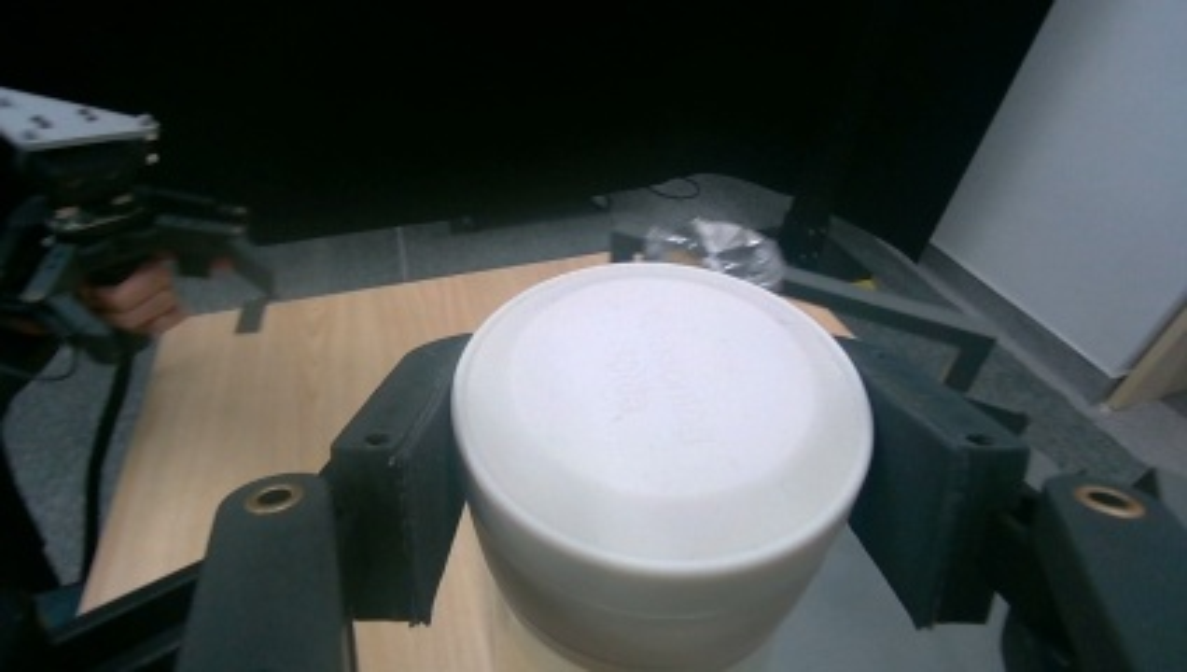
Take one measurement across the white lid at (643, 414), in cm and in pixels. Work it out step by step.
Actual size ~ 5.4 cm
Opposite edges: (454, 414), (869, 414)
Size in the image = 869 - 454 = 415 px
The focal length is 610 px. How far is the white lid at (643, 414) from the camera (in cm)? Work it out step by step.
Depth = focal length * actual size / size in the image = 610 * 5.4 / 415 = 7.9 cm
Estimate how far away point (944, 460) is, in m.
0.07
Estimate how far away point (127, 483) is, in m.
0.47
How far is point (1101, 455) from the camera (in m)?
1.40
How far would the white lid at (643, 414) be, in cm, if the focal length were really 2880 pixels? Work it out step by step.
Depth = focal length * actual size / size in the image = 2880 * 5.4 / 415 = 37.5 cm
